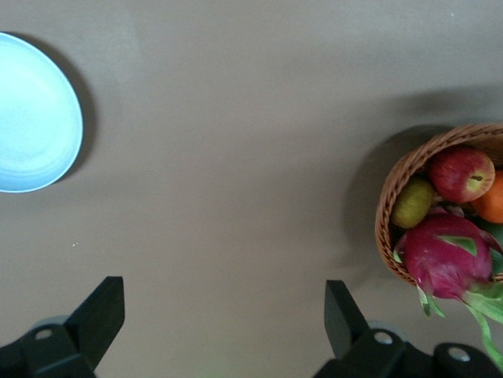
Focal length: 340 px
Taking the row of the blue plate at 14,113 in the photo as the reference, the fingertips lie below it.
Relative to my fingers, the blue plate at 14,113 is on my left.
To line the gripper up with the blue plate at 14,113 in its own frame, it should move 0.287 m left and 0.110 m up.
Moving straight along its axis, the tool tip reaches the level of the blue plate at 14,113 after 0.280 m.
